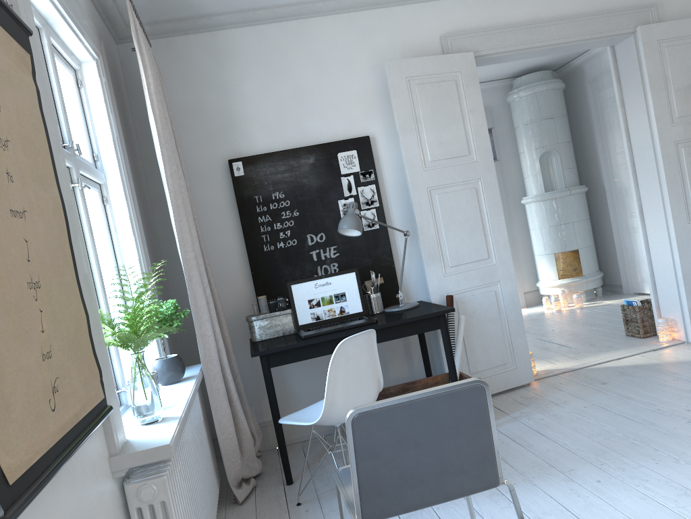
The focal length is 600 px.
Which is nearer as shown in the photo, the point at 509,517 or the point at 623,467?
the point at 509,517

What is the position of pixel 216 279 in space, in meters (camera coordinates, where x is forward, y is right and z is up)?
(3.91, -0.85, -0.06)

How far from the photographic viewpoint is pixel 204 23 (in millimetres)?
3808

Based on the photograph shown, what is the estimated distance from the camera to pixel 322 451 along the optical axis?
12.2 feet

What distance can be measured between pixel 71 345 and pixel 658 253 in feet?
14.4

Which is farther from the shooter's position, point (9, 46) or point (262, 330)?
point (262, 330)

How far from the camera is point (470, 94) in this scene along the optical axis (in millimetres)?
4090

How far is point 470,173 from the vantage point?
161 inches

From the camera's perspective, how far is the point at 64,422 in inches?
54.2

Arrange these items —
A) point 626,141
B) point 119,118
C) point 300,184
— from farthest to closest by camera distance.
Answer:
point 626,141, point 300,184, point 119,118

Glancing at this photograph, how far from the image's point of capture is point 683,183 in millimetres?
4382

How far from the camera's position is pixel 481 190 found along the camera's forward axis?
4109mm

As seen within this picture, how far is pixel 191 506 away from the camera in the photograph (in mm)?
2184

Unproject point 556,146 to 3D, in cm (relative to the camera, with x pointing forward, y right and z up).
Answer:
(693, 244, 144)

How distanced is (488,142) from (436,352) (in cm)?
150

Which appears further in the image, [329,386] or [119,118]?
[119,118]

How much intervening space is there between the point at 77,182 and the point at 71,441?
134 cm

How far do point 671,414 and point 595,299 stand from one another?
4.07 m

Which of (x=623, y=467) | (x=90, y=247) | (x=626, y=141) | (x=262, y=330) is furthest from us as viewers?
(x=626, y=141)

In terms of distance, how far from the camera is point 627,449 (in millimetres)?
2878

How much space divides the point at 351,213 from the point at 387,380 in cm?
125

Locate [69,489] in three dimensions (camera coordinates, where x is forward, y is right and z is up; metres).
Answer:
(1.41, -0.65, -0.52)

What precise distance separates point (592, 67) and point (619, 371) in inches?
165
